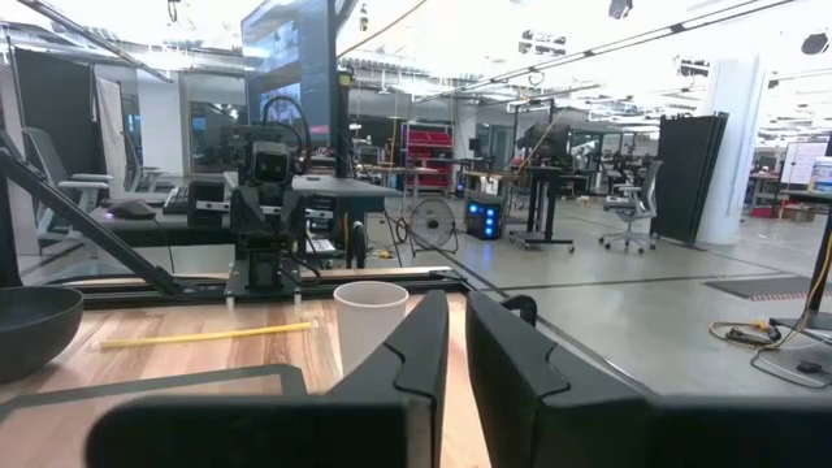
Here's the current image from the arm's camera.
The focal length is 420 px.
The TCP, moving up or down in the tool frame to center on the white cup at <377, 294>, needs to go 18.4 cm down.
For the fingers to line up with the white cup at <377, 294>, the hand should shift 5.8 cm to the left.
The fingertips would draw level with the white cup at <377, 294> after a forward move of 34.6 cm.
